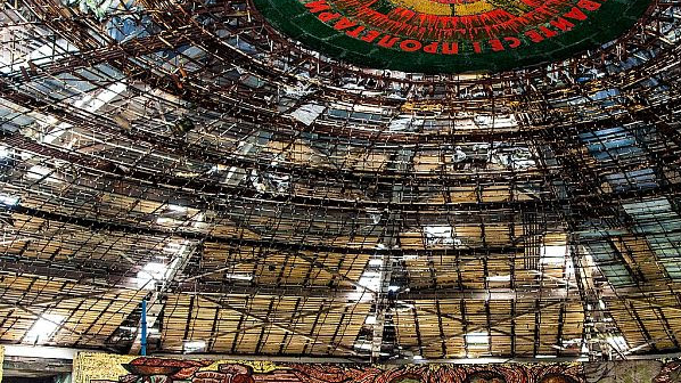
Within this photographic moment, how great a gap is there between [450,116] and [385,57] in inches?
167

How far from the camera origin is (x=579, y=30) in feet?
60.4

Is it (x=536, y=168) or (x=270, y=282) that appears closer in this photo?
(x=536, y=168)

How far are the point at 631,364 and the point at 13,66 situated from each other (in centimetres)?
2455

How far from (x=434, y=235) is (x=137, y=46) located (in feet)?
50.1

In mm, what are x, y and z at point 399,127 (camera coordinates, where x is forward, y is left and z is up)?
(24695, -1542, 1673)

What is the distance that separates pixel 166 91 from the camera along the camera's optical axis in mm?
22279

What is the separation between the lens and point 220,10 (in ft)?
60.8

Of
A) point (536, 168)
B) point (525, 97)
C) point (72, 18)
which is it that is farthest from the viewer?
point (536, 168)

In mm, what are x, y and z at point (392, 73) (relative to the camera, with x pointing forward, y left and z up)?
(21214, -1172, 2626)

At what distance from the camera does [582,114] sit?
23.2m

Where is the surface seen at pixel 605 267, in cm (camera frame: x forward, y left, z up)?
(3326, -953, -272)

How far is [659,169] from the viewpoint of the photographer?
26110mm

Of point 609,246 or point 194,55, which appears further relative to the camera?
point 609,246

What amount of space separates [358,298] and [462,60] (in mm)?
17052

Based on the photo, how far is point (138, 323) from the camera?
36999mm

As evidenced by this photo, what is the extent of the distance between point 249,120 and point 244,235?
9.03 meters

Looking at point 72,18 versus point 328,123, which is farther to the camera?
point 328,123

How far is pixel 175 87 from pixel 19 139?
501 centimetres

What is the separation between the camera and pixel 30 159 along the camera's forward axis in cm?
2569

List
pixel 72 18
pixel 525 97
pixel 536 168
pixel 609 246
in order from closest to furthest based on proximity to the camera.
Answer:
pixel 72 18
pixel 525 97
pixel 536 168
pixel 609 246

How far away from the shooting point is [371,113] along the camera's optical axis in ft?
78.0

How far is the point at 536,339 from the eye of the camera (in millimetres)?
37693
